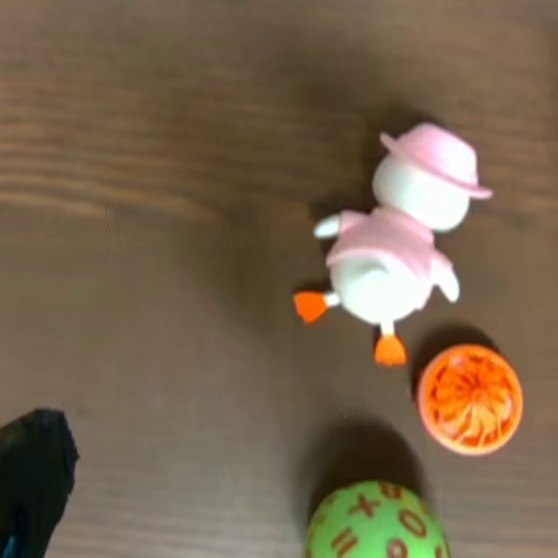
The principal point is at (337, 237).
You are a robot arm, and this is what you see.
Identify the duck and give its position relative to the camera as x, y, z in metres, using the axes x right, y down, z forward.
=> [0.024, 0.013, 0.273]
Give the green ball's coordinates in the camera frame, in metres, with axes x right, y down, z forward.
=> [0.014, 0.116, 0.237]
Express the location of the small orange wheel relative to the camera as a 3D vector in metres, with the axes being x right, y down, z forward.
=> [0.065, 0.083, 0.283]
